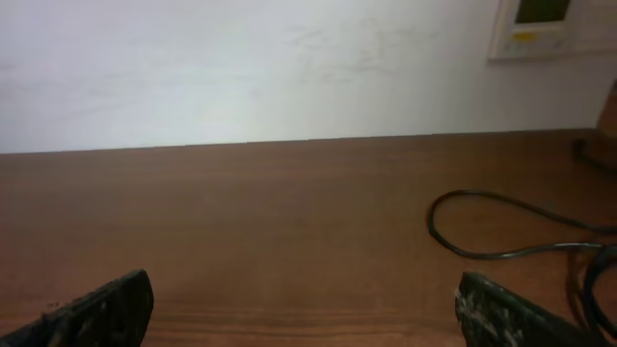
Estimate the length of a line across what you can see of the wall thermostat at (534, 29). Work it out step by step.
Real size ≈ 13.7 cm
Endpoints: (494, 29), (576, 29)
Size in the image = 576 − 494 = 82 px
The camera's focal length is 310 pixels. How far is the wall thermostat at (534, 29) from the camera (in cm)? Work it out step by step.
Distance from the camera = focal length × real size / size in the image = 310 × 13.7 / 82 = 51.8 cm
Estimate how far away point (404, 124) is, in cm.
61.5
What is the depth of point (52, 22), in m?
0.53
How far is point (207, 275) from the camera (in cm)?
32.9
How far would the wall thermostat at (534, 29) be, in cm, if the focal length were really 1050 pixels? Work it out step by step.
Distance from the camera = focal length × real size / size in the image = 1050 × 13.7 / 82 = 175.4 cm
